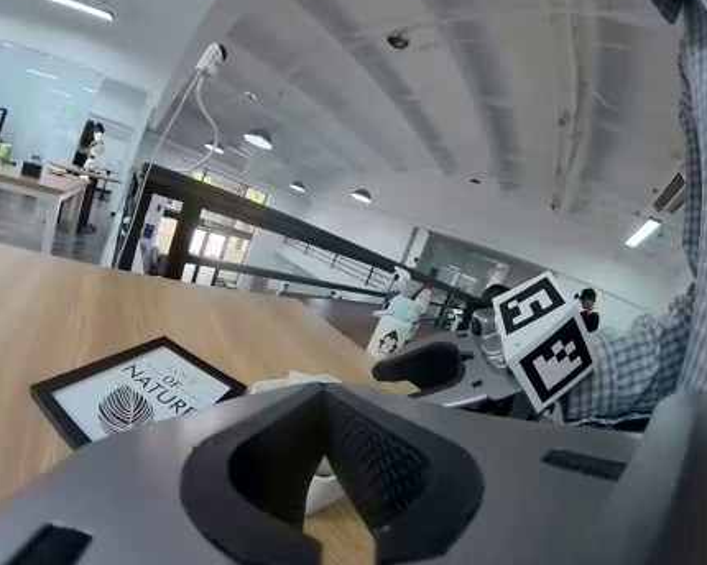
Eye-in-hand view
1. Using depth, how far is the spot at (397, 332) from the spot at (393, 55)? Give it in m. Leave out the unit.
3.64
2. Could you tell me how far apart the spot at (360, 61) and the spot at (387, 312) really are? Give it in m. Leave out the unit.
3.63
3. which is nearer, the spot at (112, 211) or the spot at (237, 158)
spot at (112, 211)
